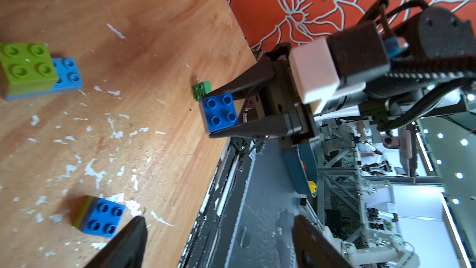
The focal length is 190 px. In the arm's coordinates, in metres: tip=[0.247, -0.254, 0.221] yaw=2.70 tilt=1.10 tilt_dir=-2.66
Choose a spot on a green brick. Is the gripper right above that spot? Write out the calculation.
Green brick: pixel (26, 69)
Where the gripper would land: (97, 205)
Offset right in the picture ~ -0.081 m
Offset up in the picture ~ 0.104 m
Picture right, in the arm's axes = (cos(yaw), sin(yaw)) = (cos(2.70), sin(2.70)) = (-0.904, 0.427)
Picture up, in the arm's axes = (-sin(yaw), cos(yaw)) = (-0.427, -0.904)
Move = offset right * picture right + offset up * picture up = -0.081 * (-0.904, 0.427) + 0.104 * (-0.427, -0.904) = (0.029, -0.129) m
Target = tip + move = (0.247, -0.254) + (0.029, -0.129) = (0.276, -0.383) m
Distance to move = sqrt(0.029**2 + (-0.129)**2) = 0.132 m
Lined up (within 0.02 m)? 0.132 >= 0.02, so no
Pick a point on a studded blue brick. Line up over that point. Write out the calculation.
Studded blue brick: pixel (218, 108)
Where the gripper would land: (97, 205)
Offset right in the picture ~ 0.059 m
Offset up in the picture ~ 0.091 m
Picture right, in the arm's axes = (cos(yaw), sin(yaw)) = (cos(2.70), sin(2.70)) = (-0.904, 0.427)
Picture up, in the arm's axes = (-sin(yaw), cos(yaw)) = (-0.427, -0.904)
Move = offset right * picture right + offset up * picture up = 0.059 * (-0.904, 0.427) + 0.091 * (-0.427, -0.904) = (-0.092, -0.057) m
Target = tip + move = (0.247, -0.254) + (-0.092, -0.057) = (0.155, -0.311) m
Distance to move = sqrt((-0.092)**2 + (-0.057)**2) = 0.108 m
Lined up to begin with (within 0.02 m)? 0.108 >= 0.02, so no
